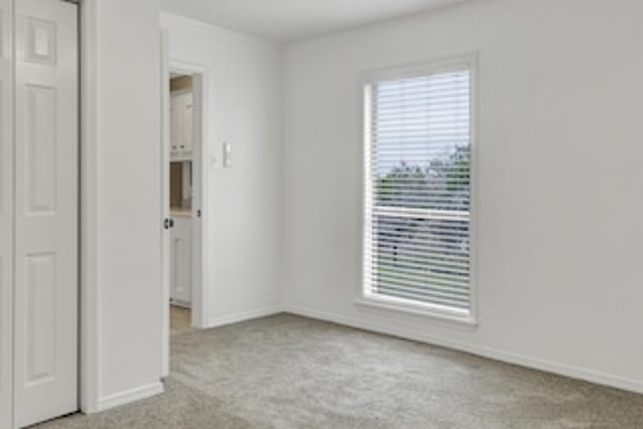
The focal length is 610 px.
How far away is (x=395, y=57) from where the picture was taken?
4.74m

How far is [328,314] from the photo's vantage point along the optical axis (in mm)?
5289

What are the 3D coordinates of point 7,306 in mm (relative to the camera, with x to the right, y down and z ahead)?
(-1484, 426, 2868)

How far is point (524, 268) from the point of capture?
13.4ft

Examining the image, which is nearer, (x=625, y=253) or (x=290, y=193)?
(x=625, y=253)

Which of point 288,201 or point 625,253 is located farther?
point 288,201

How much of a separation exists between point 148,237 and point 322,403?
133cm

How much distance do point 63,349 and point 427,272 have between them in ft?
8.62

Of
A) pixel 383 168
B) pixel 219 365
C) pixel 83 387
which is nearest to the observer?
pixel 83 387

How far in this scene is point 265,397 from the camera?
3.48m

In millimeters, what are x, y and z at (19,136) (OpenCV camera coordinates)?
(-1442, -376, 2843)

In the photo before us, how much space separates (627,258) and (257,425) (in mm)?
2343

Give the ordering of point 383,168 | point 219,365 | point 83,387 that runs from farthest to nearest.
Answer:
point 383,168
point 219,365
point 83,387

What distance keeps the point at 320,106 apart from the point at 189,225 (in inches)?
65.9

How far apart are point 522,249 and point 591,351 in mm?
733

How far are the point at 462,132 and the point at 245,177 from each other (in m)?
1.94

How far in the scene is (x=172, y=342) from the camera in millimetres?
4583

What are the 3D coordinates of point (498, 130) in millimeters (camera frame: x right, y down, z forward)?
(1219, -589, 4166)

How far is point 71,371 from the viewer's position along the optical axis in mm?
3148

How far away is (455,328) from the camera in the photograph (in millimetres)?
4470

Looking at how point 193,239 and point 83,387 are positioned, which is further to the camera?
point 193,239

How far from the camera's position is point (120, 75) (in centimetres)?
319

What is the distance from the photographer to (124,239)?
327 cm
